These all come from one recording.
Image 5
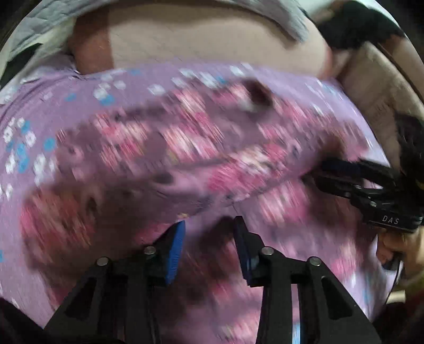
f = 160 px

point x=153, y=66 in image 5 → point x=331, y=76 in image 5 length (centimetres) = 66
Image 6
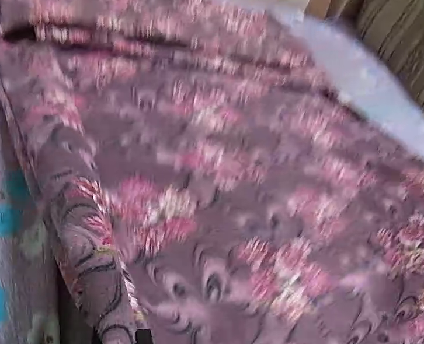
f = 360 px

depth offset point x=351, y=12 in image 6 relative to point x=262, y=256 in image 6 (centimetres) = 67
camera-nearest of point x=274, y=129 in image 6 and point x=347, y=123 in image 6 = point x=274, y=129 in image 6
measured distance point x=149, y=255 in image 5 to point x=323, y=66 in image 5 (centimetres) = 68
